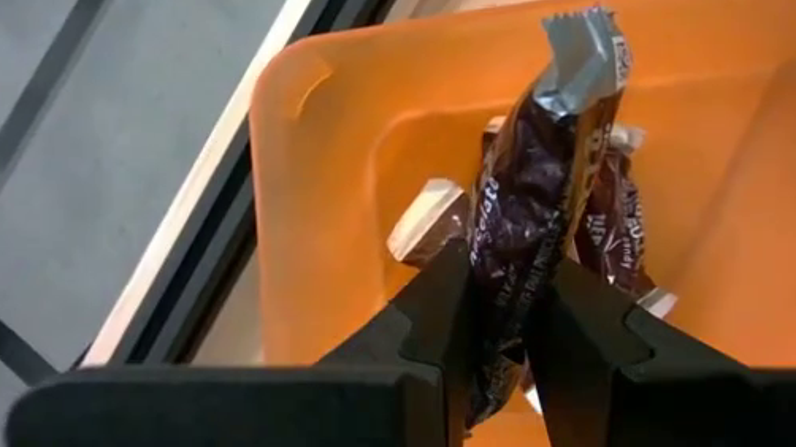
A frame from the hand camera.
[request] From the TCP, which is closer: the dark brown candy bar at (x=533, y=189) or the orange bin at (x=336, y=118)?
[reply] The dark brown candy bar.
